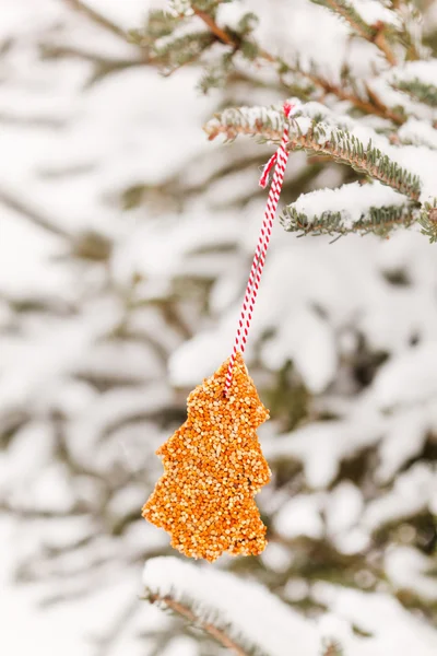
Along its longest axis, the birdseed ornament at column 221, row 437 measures 8.0 in.
